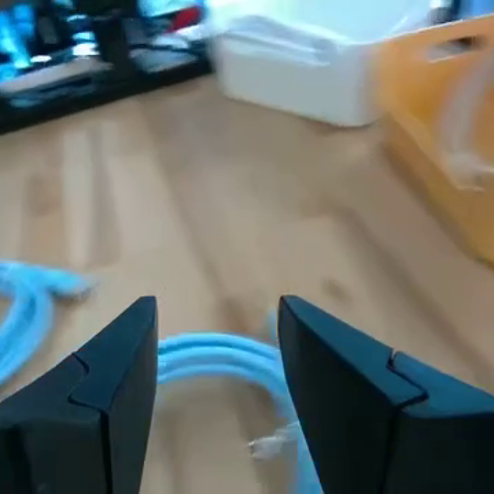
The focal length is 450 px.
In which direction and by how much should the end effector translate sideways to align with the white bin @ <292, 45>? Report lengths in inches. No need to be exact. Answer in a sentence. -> Lining my fingers up with the white bin @ <292, 45> takes a sideways move of 3 inches right.
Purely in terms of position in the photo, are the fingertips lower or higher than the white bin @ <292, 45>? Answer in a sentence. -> In the photo, the fingertips appear lower than the white bin @ <292, 45>.
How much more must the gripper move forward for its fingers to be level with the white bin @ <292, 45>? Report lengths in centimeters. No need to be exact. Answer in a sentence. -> Along the tool axis, the white bin @ <292, 45> sits beyond the tool tip by 34 centimeters.
